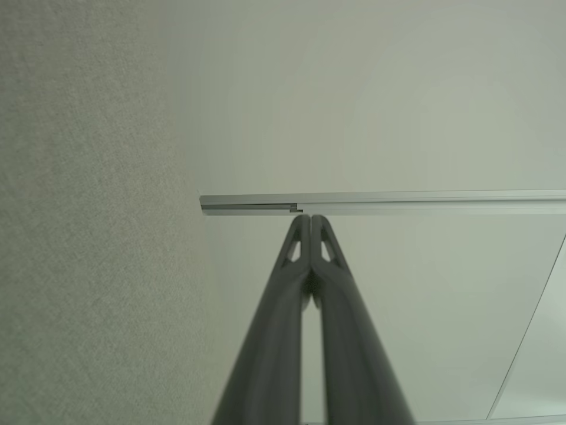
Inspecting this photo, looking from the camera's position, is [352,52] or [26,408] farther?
[352,52]

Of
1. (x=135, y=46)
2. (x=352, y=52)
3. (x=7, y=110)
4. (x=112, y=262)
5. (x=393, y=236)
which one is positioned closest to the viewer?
(x=7, y=110)

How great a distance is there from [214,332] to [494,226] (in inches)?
26.14

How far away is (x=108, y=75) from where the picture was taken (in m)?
0.238

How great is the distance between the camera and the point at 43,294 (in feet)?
0.597

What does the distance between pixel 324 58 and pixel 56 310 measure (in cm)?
51.5

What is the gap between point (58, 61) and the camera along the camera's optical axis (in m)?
0.191

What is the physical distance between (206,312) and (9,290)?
29.2 cm

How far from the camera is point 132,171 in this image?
26.8 centimetres

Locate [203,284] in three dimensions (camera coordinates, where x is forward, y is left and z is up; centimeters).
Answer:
(42.8, 11.0, -10.0)

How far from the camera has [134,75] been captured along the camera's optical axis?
275 mm

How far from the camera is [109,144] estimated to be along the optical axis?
9.37 inches

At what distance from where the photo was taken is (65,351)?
0.195m

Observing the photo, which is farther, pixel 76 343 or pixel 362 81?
pixel 362 81

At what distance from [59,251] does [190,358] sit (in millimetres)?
234

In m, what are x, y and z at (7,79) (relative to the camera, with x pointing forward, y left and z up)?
(0.159, 0.145, 0.070)

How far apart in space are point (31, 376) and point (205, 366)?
0.904 feet

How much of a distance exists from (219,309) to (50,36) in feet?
1.316

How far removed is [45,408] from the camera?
0.180 metres

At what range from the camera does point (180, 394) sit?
34.1 centimetres

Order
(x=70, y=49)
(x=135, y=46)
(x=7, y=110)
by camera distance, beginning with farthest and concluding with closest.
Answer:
(x=135, y=46), (x=70, y=49), (x=7, y=110)

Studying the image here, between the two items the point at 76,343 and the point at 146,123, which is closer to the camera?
the point at 76,343

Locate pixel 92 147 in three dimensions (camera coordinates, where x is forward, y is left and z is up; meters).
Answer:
(0.220, 0.136, 0.047)
